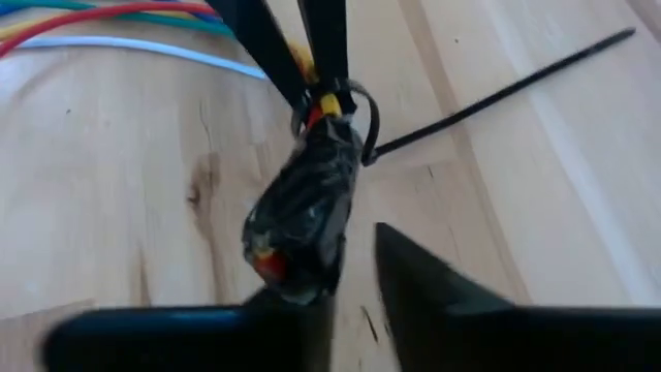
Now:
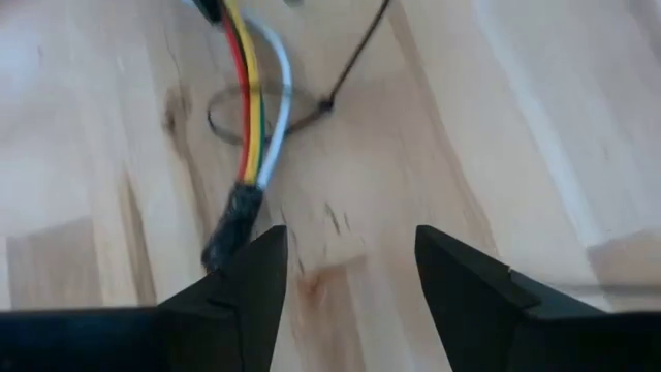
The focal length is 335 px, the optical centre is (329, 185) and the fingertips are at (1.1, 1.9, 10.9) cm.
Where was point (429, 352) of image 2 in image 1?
out of view
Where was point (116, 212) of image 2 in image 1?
[124, 295]
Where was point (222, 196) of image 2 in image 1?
[244, 286]
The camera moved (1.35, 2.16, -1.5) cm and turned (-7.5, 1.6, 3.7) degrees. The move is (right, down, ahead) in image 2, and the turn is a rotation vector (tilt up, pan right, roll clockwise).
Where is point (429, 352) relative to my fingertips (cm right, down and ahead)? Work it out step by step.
In image 1: out of view, so can't triangulate
Estimated depth ≈ 14.3 cm
Right of the camera = (x − centre x) × depth / focal length = (429 − 329) × 14.3 / 335 = 4.3 cm
Down from the camera = (y − centre y) × depth / focal length = (352 − 185) × 14.3 / 335 = 7.1 cm
Offset = (right, down, depth) − fingertips = (4.3, 7.1, 14.3) − (1.1, 1.9, 10.9) = (3.2, 5.2, 3.4) cm
Would closing now pinch that exact spot? no
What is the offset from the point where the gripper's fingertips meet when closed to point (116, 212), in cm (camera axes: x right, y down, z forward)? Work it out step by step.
In image 1: (124, 295)
Lens distortion: small
Without the rotation = (124, 295) rotated by (7.5, -1.6, -3.7) degrees = (125, 262)
Shift in y = 262 − 212 = 50 px
Pixels from centre = 262 − 185 = 77 px
Depth = (focal length × move down − pixels from centre × move ahead) / shift = (335 × 2.16 − 77 × (-1.5)) / 50 = (723.6 − (-115.5)) / 50 = 839.1 / 50 = 16.8 cm
Right of the camera = (x − centre x) × depth / focal length = (116 − 329) × 16.8 / 335 = -10.7 cm
Down from the camera = (y − centre y) × depth / focal length = (212 − 185) × 16.8 / 335 = 1.4 cm
Offset = (right, down, depth) − fingertips = (-10.7, 1.4, 16.8) − (1.1, 1.9, 10.9) = (-11.8, -0.5, 5.9) cm
Would closing now pinch that exact spot? no
